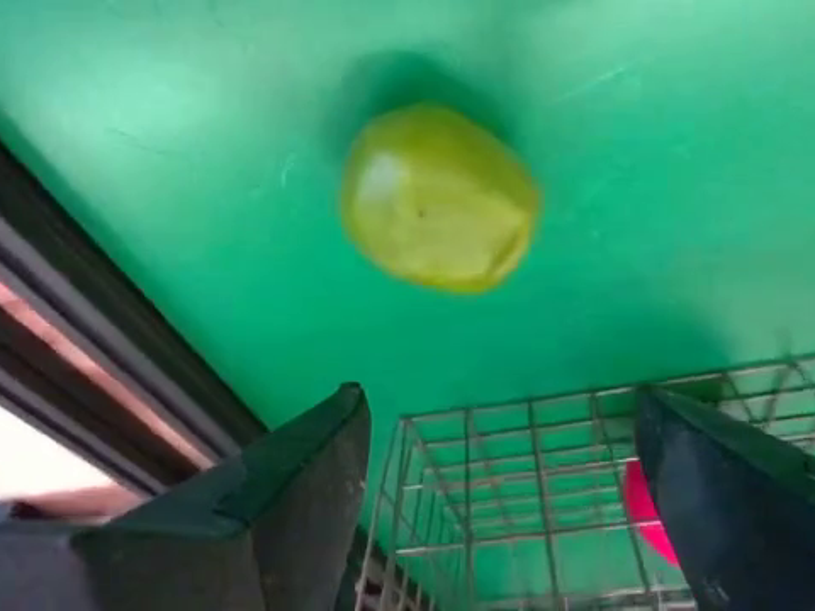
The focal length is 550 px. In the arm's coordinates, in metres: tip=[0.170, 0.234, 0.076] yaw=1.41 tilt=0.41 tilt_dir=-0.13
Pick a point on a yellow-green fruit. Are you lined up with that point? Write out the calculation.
Yellow-green fruit: pixel (440, 197)
Going straight down, the gripper lands at: (493, 276)
Gap right in the image ≈ -0.013 m
Gap up in the image ≈ 0.021 m
Image right, in the arm's axes = (cos(yaw), sin(yaw)) = (cos(1.41), sin(1.41)) = (0.160, 0.987)
Image up, in the arm's axes = (-sin(yaw), cos(yaw)) = (-0.987, 0.160)
Move = gap right * image right + gap up * image up = -0.013 * (0.160, 0.987) + 0.021 * (-0.987, 0.160) = (-0.023, -0.009) m
Goal = tip + move = (0.170, 0.234) + (-0.023, -0.009) = (0.147, 0.225) m
Distance to move = sqrt((-0.023)^2 + (-0.009)^2) = 0.025 m
Lined up (within 0.02 m)? 0.025 >= 0.02, so no
